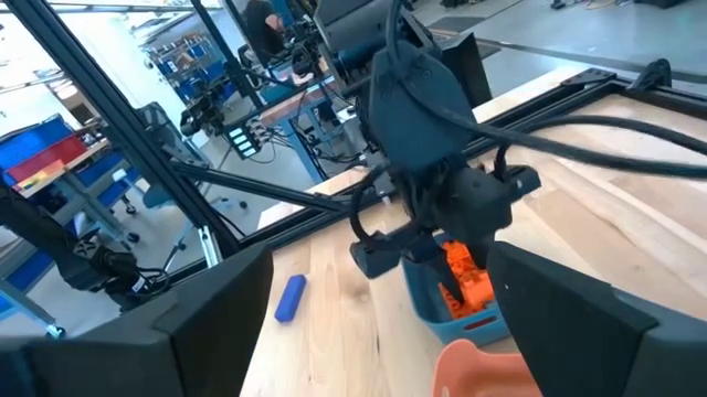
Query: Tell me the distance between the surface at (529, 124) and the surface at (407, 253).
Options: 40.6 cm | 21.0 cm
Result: 40.6 cm
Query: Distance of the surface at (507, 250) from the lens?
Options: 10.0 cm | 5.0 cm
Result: 10.0 cm
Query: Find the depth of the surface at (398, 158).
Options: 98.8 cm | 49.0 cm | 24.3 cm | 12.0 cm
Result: 24.3 cm
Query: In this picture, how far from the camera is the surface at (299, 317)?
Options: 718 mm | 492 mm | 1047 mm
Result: 492 mm
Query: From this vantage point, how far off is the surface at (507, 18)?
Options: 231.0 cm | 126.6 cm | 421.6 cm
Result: 421.6 cm
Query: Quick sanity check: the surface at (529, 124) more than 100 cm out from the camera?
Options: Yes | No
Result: No
